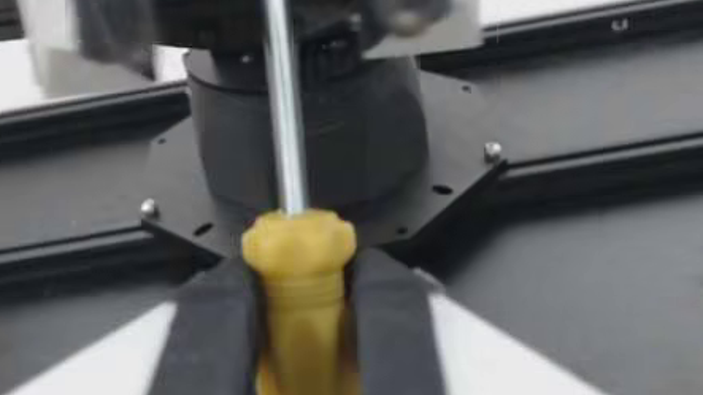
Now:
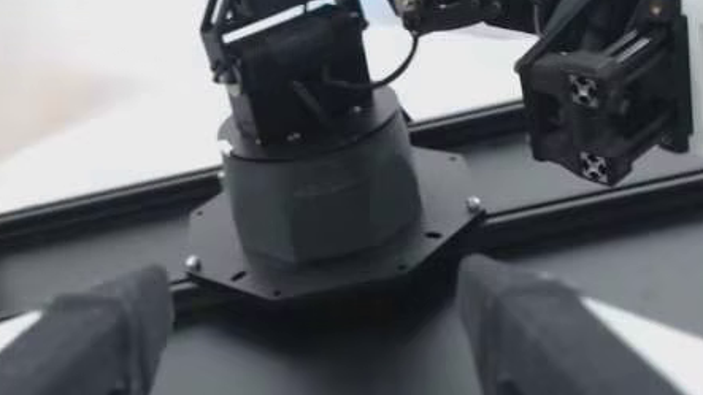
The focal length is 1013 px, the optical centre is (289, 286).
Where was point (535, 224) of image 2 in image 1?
[565, 179]
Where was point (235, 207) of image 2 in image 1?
[202, 144]
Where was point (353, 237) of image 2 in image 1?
[344, 188]
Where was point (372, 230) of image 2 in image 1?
[367, 181]
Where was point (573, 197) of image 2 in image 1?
[613, 147]
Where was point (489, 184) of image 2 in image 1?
[509, 121]
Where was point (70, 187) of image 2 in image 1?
[14, 97]
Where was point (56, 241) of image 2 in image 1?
out of view
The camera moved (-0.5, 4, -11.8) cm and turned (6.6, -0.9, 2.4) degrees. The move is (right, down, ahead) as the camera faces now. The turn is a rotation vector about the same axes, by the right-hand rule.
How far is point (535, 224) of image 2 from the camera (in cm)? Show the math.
Same point in image 1: (565, 179)
Lens distortion: small
Corrected for the turn = (565, 179) rotated by (-6.6, 0.9, -2.4) degrees = (578, 284)
Parallax in y = 284 - 224 = 60 px
Pixels from centre = 284 - 286 = -2 px
Depth = (focal length * move down - pixels from centre * move ahead) / parallax = (1013 * 4 - (-2) * (-11.8)) / 60 = (4052 - 23.6) / 60 = 4028.4 / 60 = 67.1 cm
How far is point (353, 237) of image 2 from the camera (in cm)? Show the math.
Same point in image 1: (344, 188)
Lens distortion: small
Corrected for the turn = (344, 188) rotated by (-6.6, 0.9, -2.4) degrees = (358, 302)
Parallax in y = 302 - 237 = 65 px
Pixels from centre = 302 - 286 = 16 px
Depth = (focal length * move down - pixels from centre * move ahead) / parallax = (1013 * 4 - 16 * (-11.8)) / 65 = (4052 - (-188.8)) / 65 = 4240.8 / 65 = 65.2 cm
